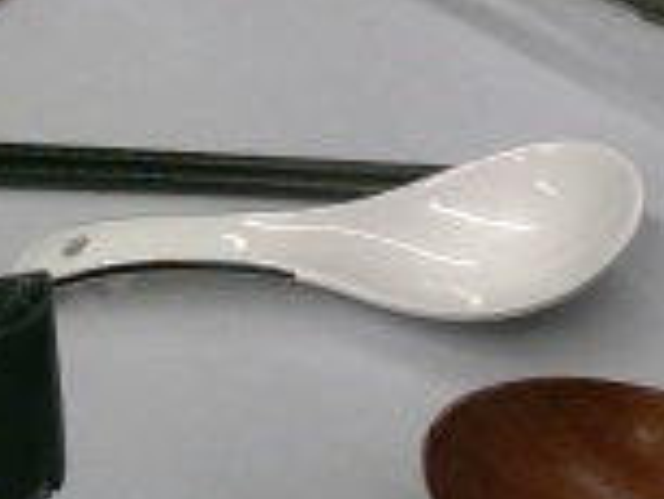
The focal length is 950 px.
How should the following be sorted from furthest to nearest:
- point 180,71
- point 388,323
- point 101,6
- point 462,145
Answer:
point 101,6
point 180,71
point 462,145
point 388,323

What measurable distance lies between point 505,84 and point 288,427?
0.340 ft

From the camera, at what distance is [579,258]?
0.542ft

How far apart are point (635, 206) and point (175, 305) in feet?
0.31

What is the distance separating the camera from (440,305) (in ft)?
0.57

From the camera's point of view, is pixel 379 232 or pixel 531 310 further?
pixel 379 232

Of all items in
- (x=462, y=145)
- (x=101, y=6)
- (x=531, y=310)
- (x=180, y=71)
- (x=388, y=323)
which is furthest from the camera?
(x=101, y=6)

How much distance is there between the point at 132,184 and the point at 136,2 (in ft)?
0.27

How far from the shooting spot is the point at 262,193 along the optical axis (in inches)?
8.45

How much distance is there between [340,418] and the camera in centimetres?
17.3

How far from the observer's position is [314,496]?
16.4 cm

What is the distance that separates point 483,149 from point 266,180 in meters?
0.05

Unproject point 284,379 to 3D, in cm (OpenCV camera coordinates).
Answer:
(-0.9, 2.5, 18.2)

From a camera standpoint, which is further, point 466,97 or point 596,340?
point 466,97

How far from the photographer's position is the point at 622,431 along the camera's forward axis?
147mm

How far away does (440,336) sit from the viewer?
7.15 inches

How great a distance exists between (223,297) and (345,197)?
0.03m

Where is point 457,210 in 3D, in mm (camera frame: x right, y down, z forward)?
(25, -8, 187)

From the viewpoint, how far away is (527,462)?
0.476 feet

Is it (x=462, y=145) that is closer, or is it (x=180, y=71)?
(x=462, y=145)

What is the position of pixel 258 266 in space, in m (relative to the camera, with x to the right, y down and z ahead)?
(-0.014, 0.003, 0.186)

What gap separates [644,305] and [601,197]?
2.4 centimetres

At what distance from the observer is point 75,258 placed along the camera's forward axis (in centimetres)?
19.8
